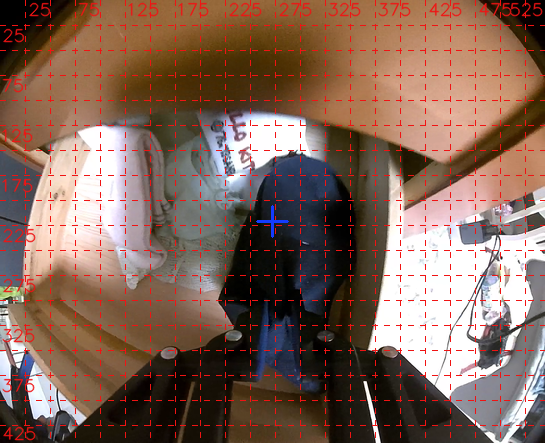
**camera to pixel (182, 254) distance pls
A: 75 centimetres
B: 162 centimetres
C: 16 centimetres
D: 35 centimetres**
C

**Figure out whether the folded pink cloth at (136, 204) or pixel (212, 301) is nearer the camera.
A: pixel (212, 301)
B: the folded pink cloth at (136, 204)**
B

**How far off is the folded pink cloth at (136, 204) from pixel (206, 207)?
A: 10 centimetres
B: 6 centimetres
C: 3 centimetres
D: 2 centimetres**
B

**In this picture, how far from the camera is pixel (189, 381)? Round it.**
6 centimetres

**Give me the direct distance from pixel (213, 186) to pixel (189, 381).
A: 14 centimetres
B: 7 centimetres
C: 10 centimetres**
A

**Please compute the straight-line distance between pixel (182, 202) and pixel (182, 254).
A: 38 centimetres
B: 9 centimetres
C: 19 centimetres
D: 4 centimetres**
D

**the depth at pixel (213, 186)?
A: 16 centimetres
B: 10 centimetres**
A

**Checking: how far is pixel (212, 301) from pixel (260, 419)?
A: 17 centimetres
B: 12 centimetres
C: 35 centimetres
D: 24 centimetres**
B

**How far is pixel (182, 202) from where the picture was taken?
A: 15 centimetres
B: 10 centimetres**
A

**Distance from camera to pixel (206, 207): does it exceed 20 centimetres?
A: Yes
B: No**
B

